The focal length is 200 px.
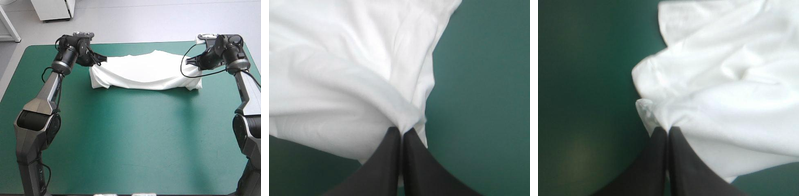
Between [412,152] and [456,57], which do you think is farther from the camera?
[456,57]

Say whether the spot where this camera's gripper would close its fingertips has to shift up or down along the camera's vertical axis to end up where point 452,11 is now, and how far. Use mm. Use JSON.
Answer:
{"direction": "up", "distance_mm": 126}

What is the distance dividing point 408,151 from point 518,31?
230 millimetres

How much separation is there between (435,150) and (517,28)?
0.584 feet

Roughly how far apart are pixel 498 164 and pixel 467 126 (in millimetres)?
53

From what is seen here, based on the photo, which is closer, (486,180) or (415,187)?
(415,187)

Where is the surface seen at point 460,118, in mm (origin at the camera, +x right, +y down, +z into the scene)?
(74, 36, 240)

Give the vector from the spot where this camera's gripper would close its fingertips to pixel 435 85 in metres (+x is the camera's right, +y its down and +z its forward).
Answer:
(0.044, -0.036, 0.124)

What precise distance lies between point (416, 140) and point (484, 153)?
170 mm

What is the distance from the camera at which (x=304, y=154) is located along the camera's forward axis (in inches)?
9.62

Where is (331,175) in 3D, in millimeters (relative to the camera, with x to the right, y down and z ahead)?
(-79, 102, 240)

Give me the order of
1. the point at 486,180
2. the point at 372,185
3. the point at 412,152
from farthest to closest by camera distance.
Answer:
1. the point at 486,180
2. the point at 412,152
3. the point at 372,185

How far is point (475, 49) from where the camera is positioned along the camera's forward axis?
24.7cm

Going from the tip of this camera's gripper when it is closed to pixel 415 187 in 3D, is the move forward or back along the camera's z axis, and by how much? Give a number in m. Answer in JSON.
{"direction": "back", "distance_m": 0.057}

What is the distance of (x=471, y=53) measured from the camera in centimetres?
24.7

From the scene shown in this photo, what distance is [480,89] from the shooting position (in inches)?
9.52

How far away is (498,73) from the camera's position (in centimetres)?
24.2

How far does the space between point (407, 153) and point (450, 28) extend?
0.20 metres

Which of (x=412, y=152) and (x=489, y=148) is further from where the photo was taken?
(x=489, y=148)

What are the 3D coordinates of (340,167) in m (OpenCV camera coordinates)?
(-0.069, 0.093, 0.240)

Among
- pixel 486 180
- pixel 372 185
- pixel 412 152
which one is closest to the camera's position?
pixel 372 185

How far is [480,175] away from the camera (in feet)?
0.76

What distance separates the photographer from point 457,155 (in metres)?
0.24

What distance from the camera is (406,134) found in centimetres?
10.7

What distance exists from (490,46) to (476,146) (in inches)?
4.77

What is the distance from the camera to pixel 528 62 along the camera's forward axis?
0.24 metres

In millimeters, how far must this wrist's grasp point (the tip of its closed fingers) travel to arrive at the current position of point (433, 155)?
132
